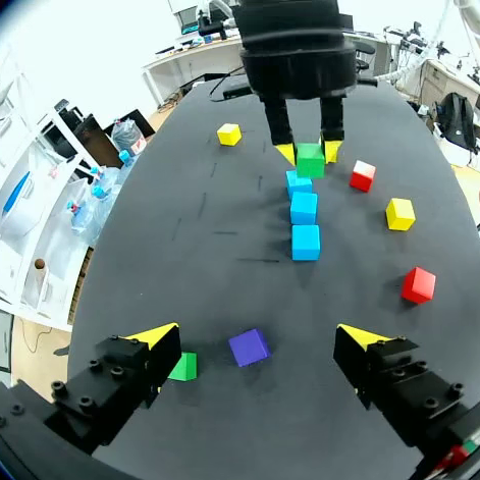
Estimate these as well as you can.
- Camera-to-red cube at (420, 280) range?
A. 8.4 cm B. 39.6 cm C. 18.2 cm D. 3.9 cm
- C.
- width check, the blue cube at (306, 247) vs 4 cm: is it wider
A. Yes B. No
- B.
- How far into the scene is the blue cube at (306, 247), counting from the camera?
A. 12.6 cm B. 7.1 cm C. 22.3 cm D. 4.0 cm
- C.
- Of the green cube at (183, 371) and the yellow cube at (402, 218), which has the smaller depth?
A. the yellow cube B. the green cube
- B.
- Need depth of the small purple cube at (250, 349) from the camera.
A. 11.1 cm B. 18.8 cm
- B.
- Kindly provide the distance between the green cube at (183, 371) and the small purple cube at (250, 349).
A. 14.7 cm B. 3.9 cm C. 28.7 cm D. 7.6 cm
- D.
